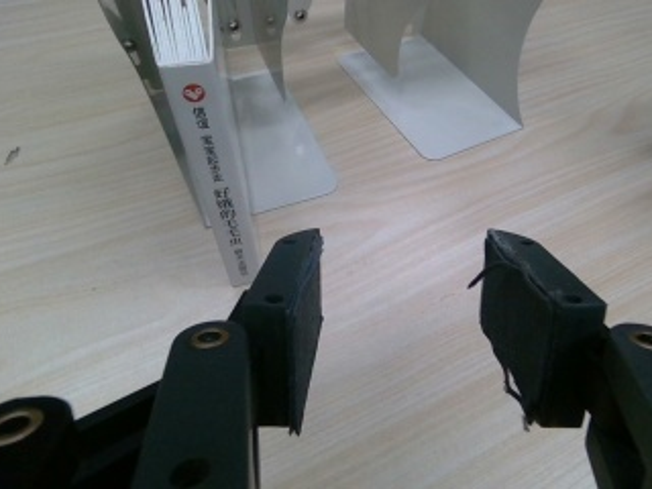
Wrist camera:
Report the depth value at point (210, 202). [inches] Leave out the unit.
7.2
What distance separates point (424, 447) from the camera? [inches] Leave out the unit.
7.4
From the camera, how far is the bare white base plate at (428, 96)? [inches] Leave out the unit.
13.0
